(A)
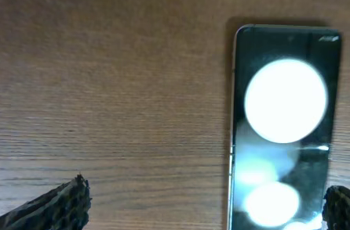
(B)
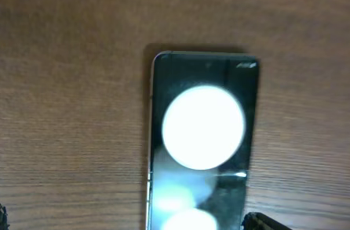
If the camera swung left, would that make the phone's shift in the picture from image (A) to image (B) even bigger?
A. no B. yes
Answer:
A.
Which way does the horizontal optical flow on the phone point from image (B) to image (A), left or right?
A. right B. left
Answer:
A.
